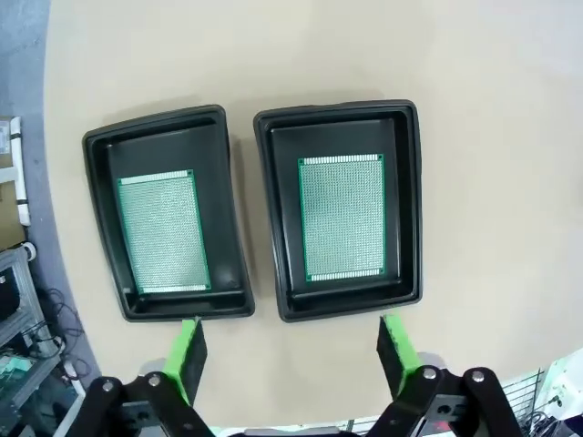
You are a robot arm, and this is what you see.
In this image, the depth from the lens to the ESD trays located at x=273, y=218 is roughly 28.5 centimeters.
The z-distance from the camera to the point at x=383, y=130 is 28.7 centimeters.
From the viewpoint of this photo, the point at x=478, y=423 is 7.5 centimeters away.
